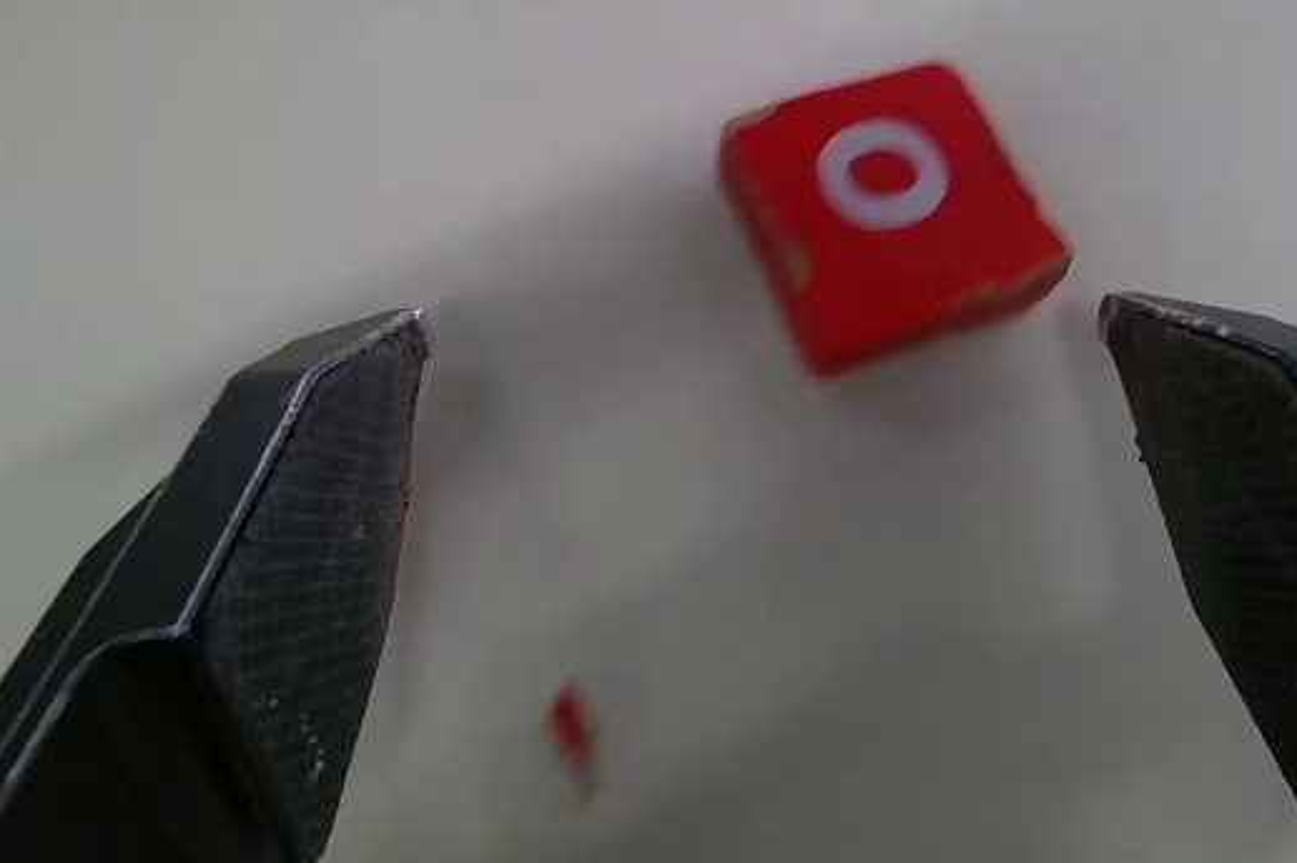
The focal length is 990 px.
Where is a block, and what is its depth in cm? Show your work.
Position in the image: (894, 224)
Opposite edges: (765, 268), (1004, 156)
Span in the image = sqrt((1004 - 765)^2 + (268 - 156)^2) = 264 px
True span ≈ 3.1 cm
Distance from the camera = focal length * true span / span in the image = 990 * 3.1 / 264 = 11.6 cm
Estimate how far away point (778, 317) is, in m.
0.116
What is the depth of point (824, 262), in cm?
10.7
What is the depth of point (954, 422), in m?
0.111
